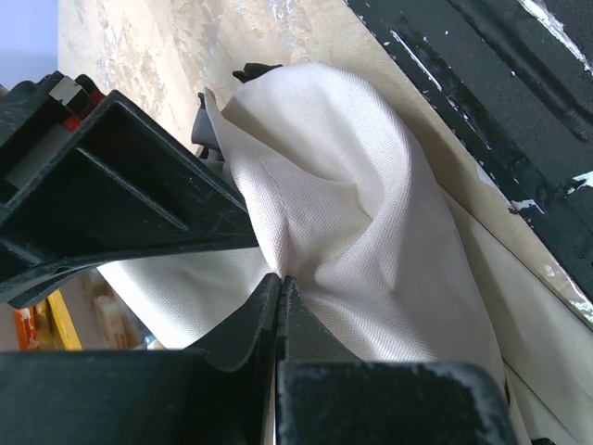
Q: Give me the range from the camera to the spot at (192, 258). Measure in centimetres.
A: 17.2 centimetres
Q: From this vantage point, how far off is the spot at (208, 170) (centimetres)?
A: 14.9 centimetres
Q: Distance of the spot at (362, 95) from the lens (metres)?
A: 0.174 metres
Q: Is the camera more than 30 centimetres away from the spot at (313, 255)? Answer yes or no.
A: no
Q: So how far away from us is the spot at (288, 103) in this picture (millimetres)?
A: 192 millimetres
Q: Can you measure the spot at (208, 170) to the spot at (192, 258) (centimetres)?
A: 4.7 centimetres
